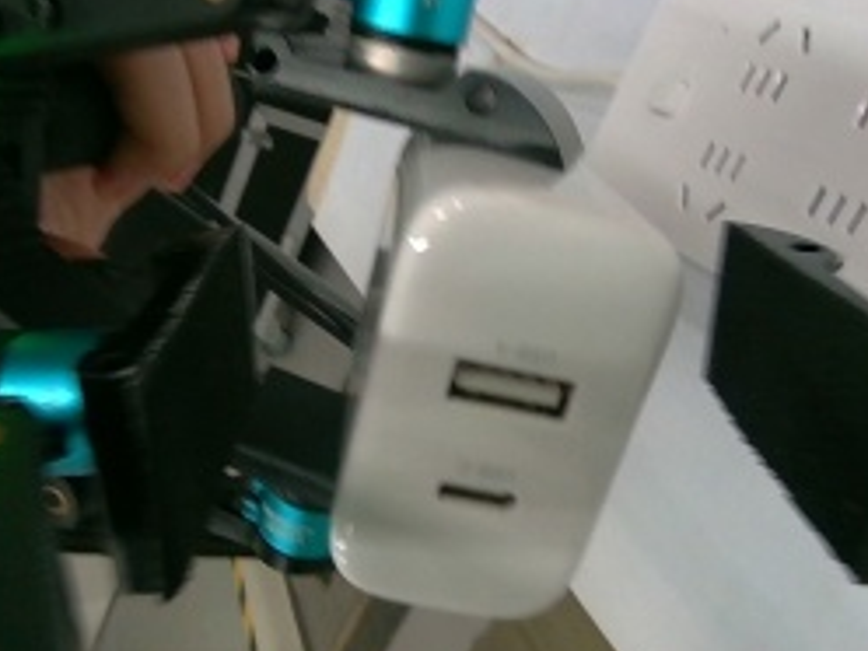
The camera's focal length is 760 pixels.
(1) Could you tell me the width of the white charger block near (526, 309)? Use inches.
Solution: I'd put it at 0.9 in.
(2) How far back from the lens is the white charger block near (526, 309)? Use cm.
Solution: I'd estimate 6.0 cm.
